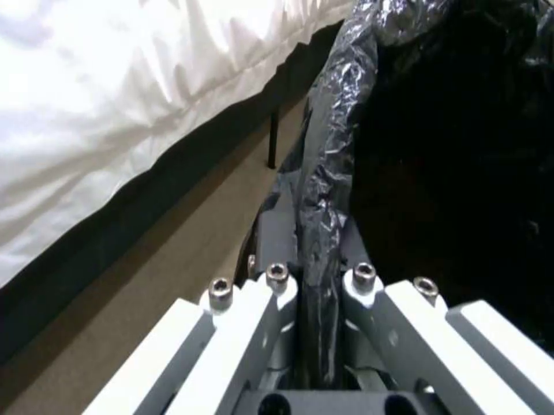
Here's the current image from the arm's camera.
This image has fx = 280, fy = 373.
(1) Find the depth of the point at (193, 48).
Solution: roughly 0.358m
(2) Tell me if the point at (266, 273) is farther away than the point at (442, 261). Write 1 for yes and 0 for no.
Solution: 0
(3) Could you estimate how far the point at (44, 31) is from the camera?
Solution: roughly 0.219m
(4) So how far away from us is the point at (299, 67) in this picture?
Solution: roughly 0.882m
